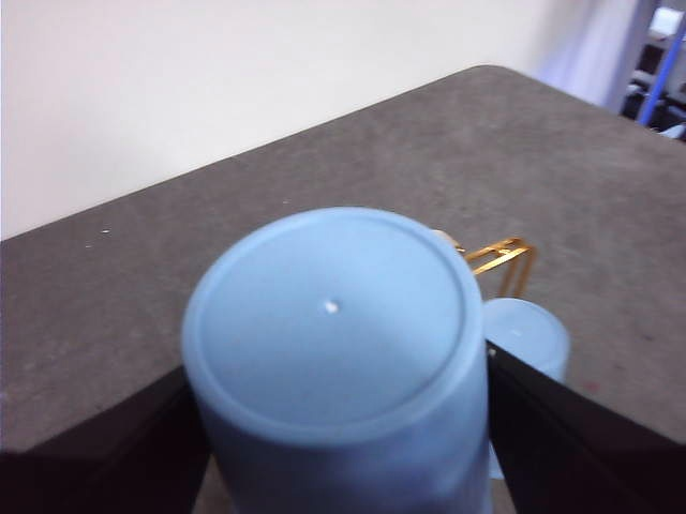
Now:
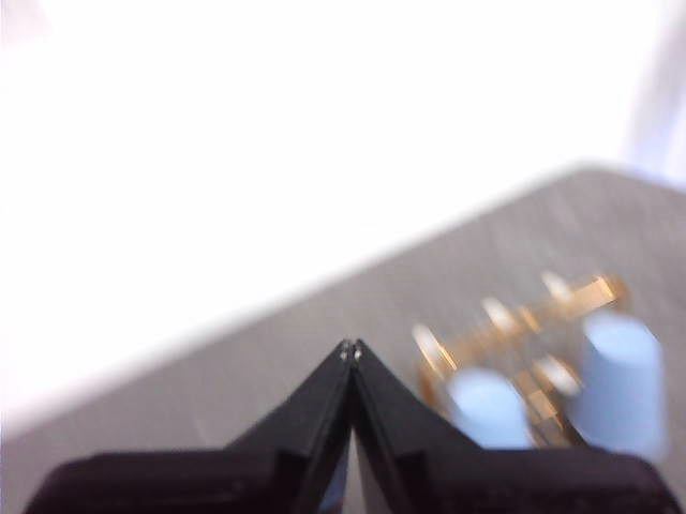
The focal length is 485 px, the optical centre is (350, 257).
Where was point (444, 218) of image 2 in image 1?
[313, 116]
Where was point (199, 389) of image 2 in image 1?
out of view
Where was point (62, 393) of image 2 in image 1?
out of view
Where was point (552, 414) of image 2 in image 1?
hidden
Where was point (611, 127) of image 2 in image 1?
[523, 19]
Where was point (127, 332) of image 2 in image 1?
out of view
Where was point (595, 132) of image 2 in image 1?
[505, 22]
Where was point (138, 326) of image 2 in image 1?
out of view
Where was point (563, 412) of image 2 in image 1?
hidden
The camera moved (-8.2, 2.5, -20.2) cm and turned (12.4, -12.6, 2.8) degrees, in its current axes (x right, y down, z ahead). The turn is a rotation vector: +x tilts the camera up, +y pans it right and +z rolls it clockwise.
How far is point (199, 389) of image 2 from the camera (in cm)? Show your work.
Match in image 1: out of view, so can't triangulate
Estimated depth ≈ 69.8 cm
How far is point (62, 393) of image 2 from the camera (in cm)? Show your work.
Match in image 1: out of view, so can't triangulate
Estimated depth ≈ 72.4 cm
